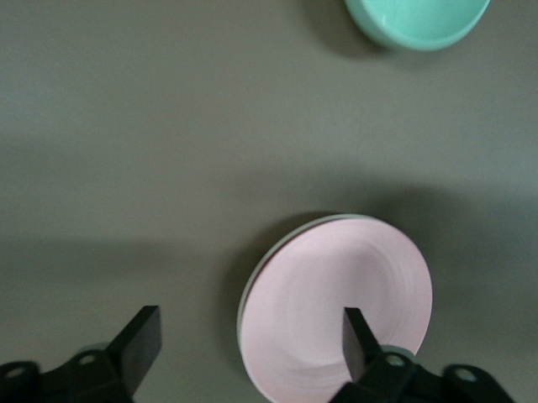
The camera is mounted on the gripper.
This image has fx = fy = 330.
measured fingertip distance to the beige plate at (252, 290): 107 millimetres
